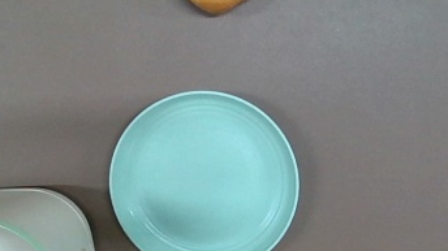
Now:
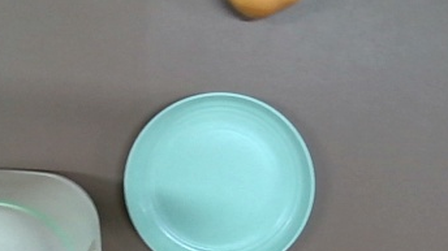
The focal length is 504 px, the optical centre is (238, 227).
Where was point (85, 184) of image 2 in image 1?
[74, 195]
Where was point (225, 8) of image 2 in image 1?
[188, 7]
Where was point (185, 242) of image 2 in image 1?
[178, 243]
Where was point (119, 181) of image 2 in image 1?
[106, 189]
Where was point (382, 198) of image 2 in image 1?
[373, 180]
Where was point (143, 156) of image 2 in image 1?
[126, 163]
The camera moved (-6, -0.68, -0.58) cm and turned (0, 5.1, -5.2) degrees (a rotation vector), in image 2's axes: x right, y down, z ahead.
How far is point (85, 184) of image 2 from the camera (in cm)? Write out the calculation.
In image 1: (74, 195)
Lens distortion: small
Without the rotation = (74, 195) rotated by (0, -5.1, 5.2) degrees = (27, 177)
Parallax in x = 27 - 85 = -58 px
Pixels from centre = 27 - 238 = -211 px
Depth = (focal length · move right - pixels from centre · move ahead) / parallax = (504 · (-6) - (-211) · (-0.58)) / (-58) = (-3024 - 122.38) / (-58) = -3146.38 / (-58) = 54.2 cm
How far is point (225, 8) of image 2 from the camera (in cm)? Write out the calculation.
In image 1: (188, 7)
Lens distortion: small
Without the rotation = (188, 7) rotated by (0, -5.1, 5.2) degrees = (163, -1)
Parallax in x = 163 - 225 = -62 px
Pixels from centre = 163 - 238 = -75 px
Depth = (focal length · move right - pixels from centre · move ahead) / parallax = (504 · (-6) - (-75) · (-0.58)) / (-62) = (-3024 - 43.5) / (-62) = -3067.5 / (-62) = 49.5 cm
